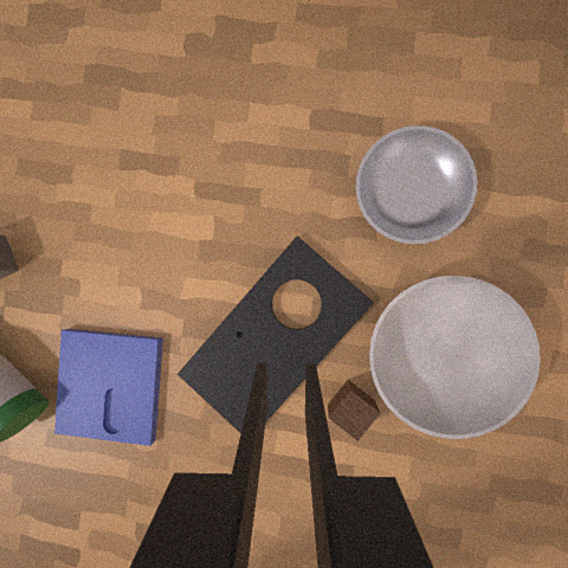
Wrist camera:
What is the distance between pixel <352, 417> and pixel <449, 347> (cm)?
10 centimetres.
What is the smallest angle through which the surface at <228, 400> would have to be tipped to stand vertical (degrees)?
90 deg.
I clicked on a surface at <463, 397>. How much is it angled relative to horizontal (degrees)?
37 deg.
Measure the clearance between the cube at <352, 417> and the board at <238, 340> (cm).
3 centimetres.
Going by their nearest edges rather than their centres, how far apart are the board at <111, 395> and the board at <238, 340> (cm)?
2 centimetres.
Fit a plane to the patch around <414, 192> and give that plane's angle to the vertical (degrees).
90 deg.
